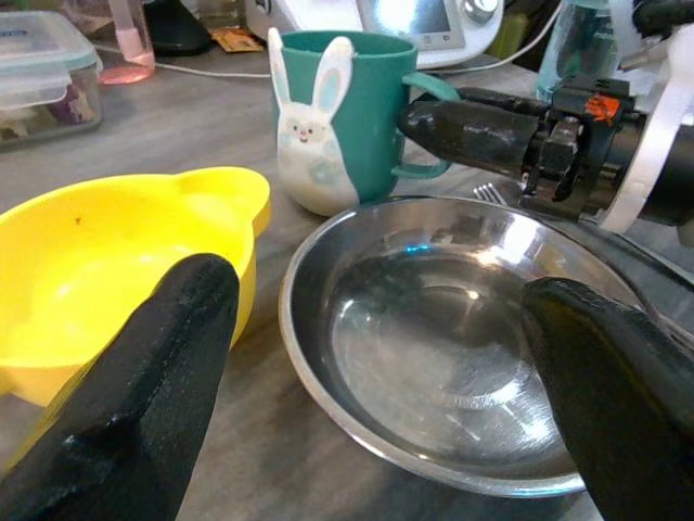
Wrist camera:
**Question:** Pixel (158, 110) further away than pixel (320, 188)? (Y/N)
**Answer:** Y

**Question:** does the camera sit more than 0.1 meters from pixel (304, 444)
(Y/N)
**Answer:** Y

**Question:** Judging from the image, how far is pixel (320, 188) from pixel (515, 241)? (in metres) Digits only.
**Answer:** 0.107

**Question:** distance from camera to pixel (264, 263)? (in metres) Digits only.
**Answer:** 0.233

**Question:** Which one is more distant from the lens: pixel (176, 350) or pixel (368, 308)?
**Answer:** pixel (368, 308)

